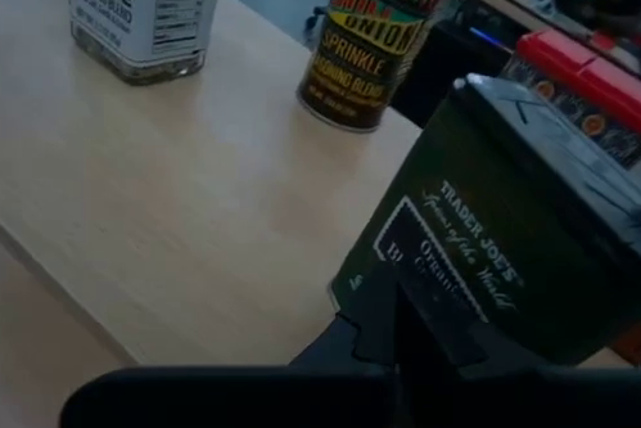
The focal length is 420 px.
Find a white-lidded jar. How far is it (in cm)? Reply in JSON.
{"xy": [140, 12], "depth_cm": 15.2}
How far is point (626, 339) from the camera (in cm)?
16.8
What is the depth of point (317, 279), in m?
0.139
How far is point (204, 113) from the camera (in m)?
0.180
